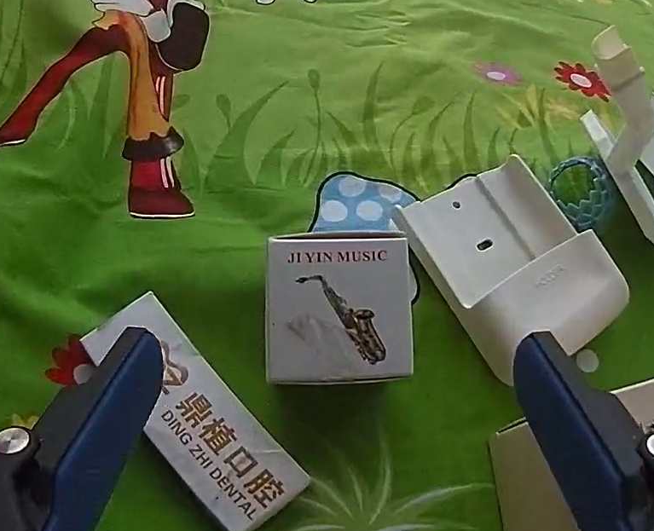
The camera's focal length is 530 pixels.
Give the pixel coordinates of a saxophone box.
(339,308)
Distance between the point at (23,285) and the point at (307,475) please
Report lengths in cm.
10.8 cm
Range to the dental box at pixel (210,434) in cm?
15.0 cm
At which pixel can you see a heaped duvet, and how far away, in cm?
not found
